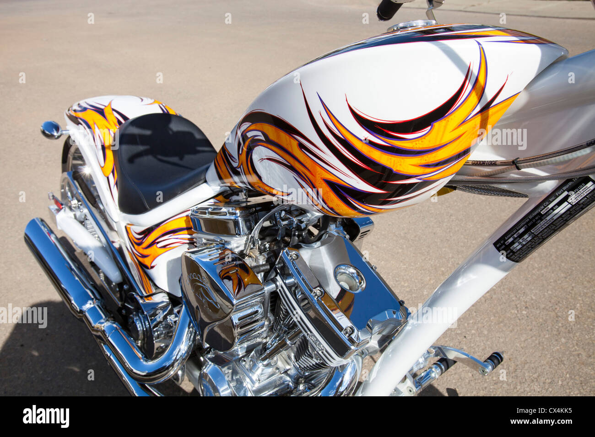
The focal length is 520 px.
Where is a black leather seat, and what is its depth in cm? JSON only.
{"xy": [158, 160], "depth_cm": 142.3}
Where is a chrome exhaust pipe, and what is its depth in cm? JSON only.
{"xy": [101, 319], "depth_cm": 136.8}
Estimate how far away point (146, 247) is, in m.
1.381
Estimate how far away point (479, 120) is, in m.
0.834
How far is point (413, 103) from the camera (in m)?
0.821
